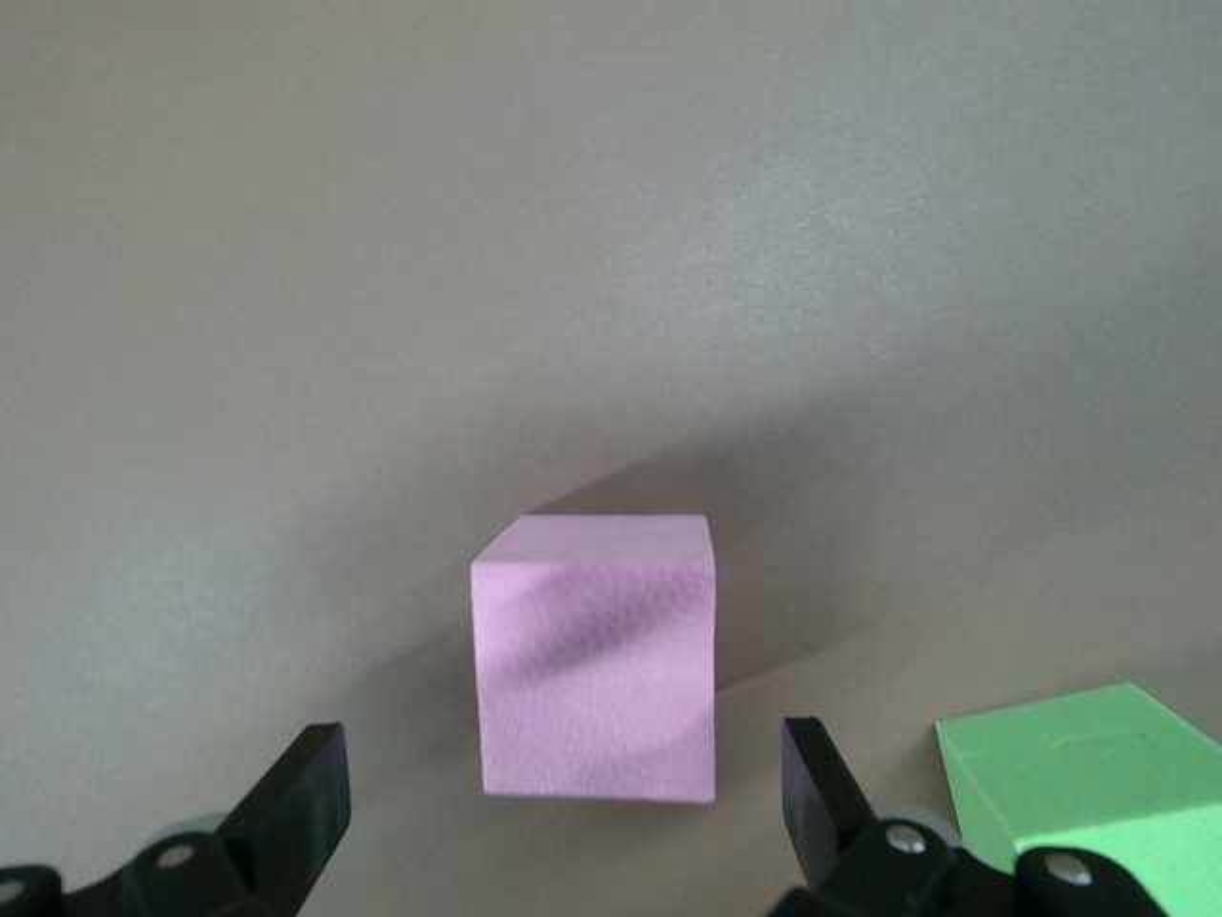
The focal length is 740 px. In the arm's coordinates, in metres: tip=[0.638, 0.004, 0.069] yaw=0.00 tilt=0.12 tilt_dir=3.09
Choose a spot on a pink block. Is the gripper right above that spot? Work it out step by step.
Pink block: pixel (592, 602)
Spot straight below the gripper: (577, 700)
Error right in the picture ≈ 0.004 m
Error up in the picture ≈ 0.025 m
Picture right, in the arm's axes = (cos(yaw), sin(yaw)) = (cos(0.00), sin(0.00)) = (1.000, 0.000)
Picture up, in the arm's axes = (-sin(yaw), cos(yaw)) = (0.000, 1.000)
Move = error right * picture right + error up * picture up = 0.004 * (1.000, 0.000) + 0.025 * (0.000, 1.000) = (0.004, 0.025) m
Goal = tip + move = (0.638, 0.004) + (0.004, 0.025) = (0.642, 0.029) m
Distance to move = sqrt(0.004^2 + 0.025^2) = 0.025 m
Lined up (within 0.02 m)? 0.025 >= 0.02, so no
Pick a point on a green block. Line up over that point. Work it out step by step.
Green block: pixel (1100, 772)
Spot straight below the gripper: (577, 700)
Error right in the picture ≈ 0.135 m
Error up in the picture ≈ -0.028 m
Picture right, in the arm's axes = (cos(yaw), sin(yaw)) = (cos(0.00), sin(0.00)) = (1.000, 0.000)
Picture up, in the arm's axes = (-sin(yaw), cos(yaw)) = (0.000, 1.000)
Move = error right * picture right + error up * picture up = 0.135 * (1.000, 0.000) + (-0.028) * (0.000, 1.000) = (0.135, -0.028) m
Goal = tip + move = (0.638, 0.004) + (0.135, -0.028) = (0.773, -0.024) m
Distance to move = sqrt(0.135^2 + (-0.028)^2) = 0.138 m
Lined up before moving (within 0.02 m)? 0.138 >= 0.02, so no
